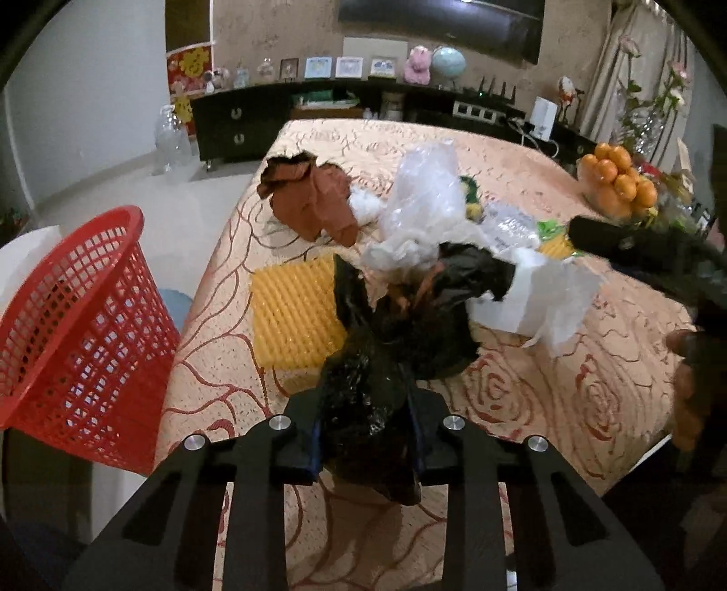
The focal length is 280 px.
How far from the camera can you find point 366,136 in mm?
453

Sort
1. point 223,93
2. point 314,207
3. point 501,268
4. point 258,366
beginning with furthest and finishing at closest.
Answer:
point 223,93 > point 314,207 > point 258,366 > point 501,268

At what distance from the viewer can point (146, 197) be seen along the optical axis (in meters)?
1.103

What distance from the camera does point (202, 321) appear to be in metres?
0.171

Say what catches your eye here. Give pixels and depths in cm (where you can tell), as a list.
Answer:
- red mesh basket [77, 337]
- crumpled black plastic bag [400, 328]: 12.7 cm

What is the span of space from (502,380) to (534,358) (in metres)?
0.036

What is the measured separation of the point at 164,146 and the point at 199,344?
5.957 ft

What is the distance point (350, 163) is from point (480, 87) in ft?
4.956

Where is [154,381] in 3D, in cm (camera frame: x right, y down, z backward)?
(-14.1, 5.3, -14.5)

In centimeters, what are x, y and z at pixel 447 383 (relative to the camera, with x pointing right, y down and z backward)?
(4.9, 4.8, -15.6)

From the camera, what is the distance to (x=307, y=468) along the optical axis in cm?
6.2

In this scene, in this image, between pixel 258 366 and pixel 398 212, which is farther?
pixel 398 212

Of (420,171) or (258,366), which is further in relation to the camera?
(420,171)

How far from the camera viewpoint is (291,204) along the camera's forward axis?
21.4 cm

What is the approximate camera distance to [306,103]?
1108 millimetres

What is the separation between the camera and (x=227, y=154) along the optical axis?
1178 millimetres

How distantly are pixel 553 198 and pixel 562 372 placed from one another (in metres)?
0.353

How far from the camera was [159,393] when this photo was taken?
0.150m
